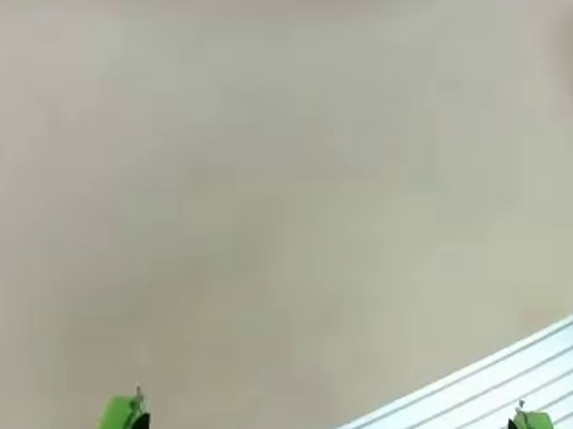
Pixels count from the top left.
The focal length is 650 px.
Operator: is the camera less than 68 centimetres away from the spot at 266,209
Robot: yes
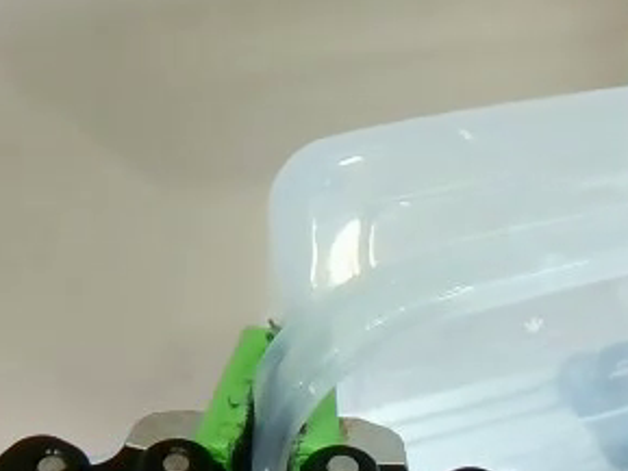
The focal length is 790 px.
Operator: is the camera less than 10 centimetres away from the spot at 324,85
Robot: no
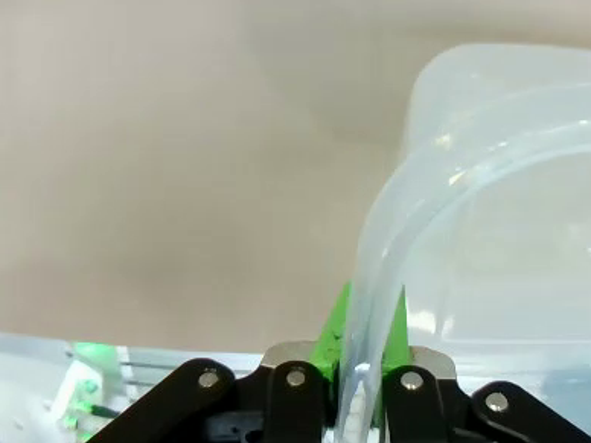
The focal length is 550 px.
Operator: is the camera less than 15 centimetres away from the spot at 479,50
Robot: no
